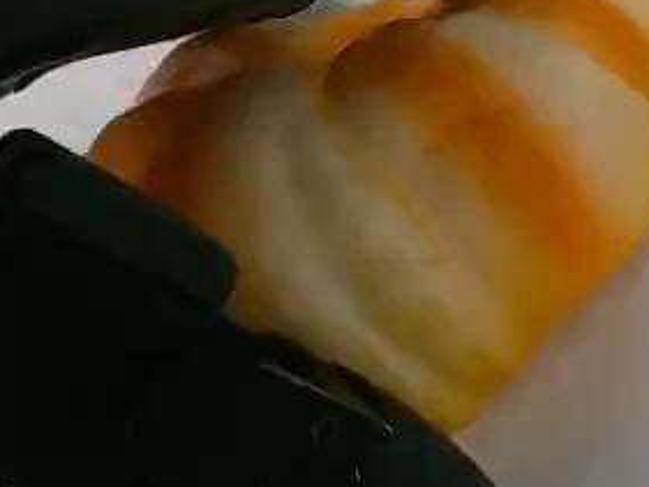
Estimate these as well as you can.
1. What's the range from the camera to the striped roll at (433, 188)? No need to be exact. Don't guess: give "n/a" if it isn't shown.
12 cm
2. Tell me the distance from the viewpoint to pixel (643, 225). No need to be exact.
13 cm
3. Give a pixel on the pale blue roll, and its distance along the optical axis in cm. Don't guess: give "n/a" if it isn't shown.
n/a
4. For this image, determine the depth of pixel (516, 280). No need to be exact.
12 cm
